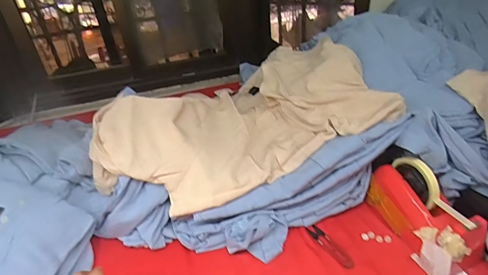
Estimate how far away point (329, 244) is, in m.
0.564
